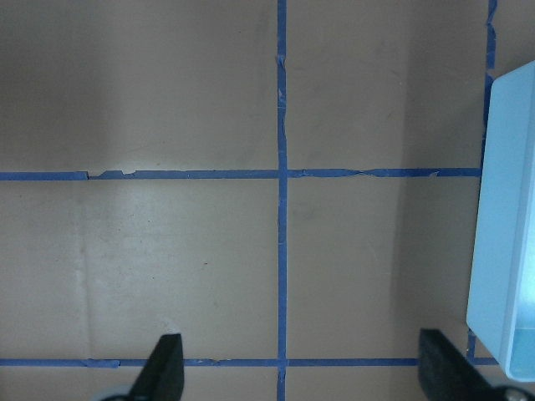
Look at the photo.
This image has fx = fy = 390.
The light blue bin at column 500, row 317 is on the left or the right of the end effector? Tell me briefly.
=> Right, no doubt.
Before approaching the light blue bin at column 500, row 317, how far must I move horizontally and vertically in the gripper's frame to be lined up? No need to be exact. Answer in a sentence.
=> Move 22 cm right and 9 cm down.
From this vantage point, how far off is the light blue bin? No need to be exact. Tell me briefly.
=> 40 cm from the camera.
